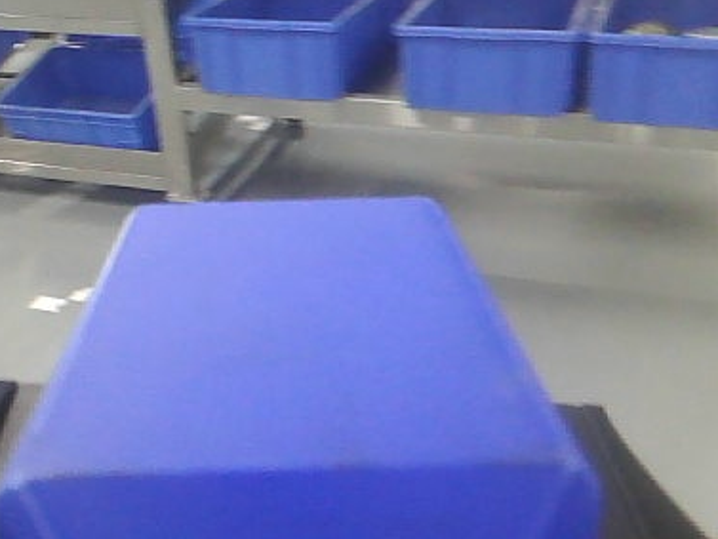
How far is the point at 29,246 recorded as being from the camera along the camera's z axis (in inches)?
89.00

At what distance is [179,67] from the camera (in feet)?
6.887

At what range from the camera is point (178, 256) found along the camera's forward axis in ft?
0.374

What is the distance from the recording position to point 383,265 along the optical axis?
112 millimetres

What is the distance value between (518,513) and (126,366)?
0.039 meters

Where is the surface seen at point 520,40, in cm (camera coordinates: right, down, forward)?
(29.0, -41.4, 173.5)

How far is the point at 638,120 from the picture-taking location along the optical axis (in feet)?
5.752

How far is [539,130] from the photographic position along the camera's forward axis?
181.9 centimetres

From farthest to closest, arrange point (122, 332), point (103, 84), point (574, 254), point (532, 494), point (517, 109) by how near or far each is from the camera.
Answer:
point (103, 84), point (574, 254), point (517, 109), point (122, 332), point (532, 494)

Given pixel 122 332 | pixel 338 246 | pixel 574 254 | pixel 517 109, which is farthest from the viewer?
pixel 574 254

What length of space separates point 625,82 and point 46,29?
1.298 m

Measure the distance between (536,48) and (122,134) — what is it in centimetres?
103.1

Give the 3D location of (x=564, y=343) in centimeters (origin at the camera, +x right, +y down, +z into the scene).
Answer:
(39.2, 14.3, 186.0)

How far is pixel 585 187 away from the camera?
7.922 feet

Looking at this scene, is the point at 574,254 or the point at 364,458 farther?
the point at 574,254

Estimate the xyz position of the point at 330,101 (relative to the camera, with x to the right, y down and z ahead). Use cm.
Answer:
(-5.9, -34.4, 192.7)

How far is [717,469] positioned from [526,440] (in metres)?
1.608

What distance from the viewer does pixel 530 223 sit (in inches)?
89.43

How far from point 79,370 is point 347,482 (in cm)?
3.0

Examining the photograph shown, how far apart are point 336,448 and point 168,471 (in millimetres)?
14

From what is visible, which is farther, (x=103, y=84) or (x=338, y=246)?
(x=103, y=84)

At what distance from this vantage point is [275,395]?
85mm

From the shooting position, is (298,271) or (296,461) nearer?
(296,461)
